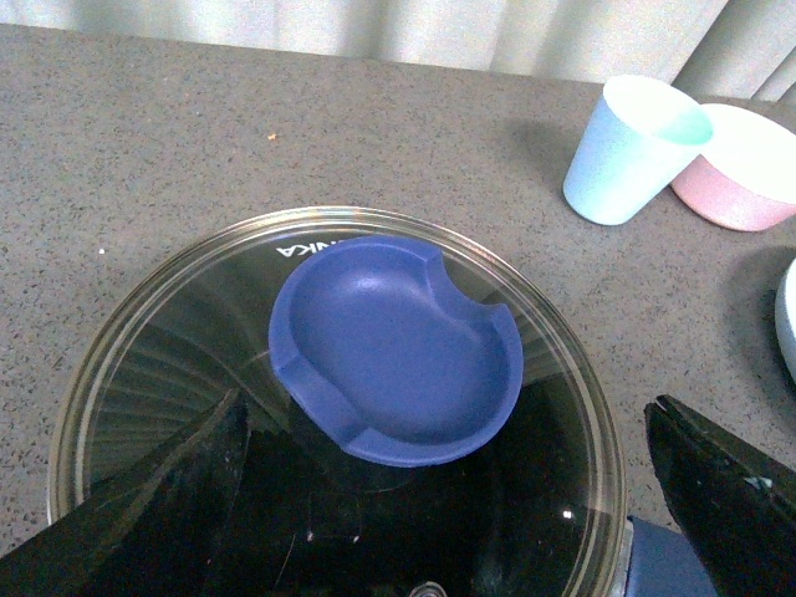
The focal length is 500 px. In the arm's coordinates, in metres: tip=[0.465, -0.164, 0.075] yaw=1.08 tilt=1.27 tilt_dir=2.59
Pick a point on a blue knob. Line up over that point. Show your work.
Blue knob: at (396, 352)
Where the gripper would land: (427, 432)
Gap right in the image ≈ -0.007 m
Gap up in the image ≈ 0.020 m
Image right, in the arm's axes = (cos(yaw), sin(yaw)) = (cos(1.08), sin(1.08)) = (0.471, 0.882)
Image up, in the arm's axes = (-sin(yaw), cos(yaw)) = (-0.882, 0.471)
Move = gap right * image right + gap up * image up = -0.007 * (0.471, 0.882) + 0.020 * (-0.882, 0.471) = (-0.021, 0.003) m
Goal = tip + move = (0.465, -0.164) + (-0.021, 0.003) = (0.444, -0.161) m
Distance to move = sqrt((-0.021)^2 + 0.003^2) = 0.021 m
Lined up before the move (within 0.02 m)? 0.021 >= 0.02, so no
